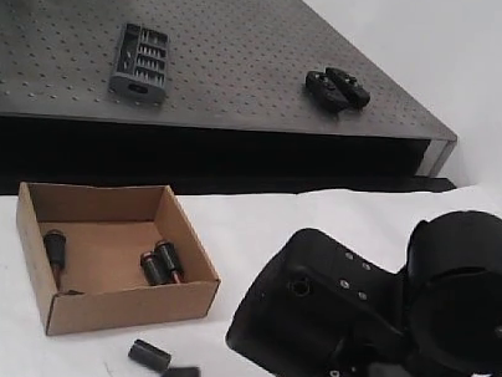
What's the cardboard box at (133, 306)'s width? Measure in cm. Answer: around 15.7 centimeters
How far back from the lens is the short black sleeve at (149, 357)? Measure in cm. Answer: around 52.2 centimeters
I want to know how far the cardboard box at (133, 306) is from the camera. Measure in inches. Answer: around 20.9 inches
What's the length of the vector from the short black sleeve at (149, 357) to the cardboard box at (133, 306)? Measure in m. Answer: around 0.046 meters
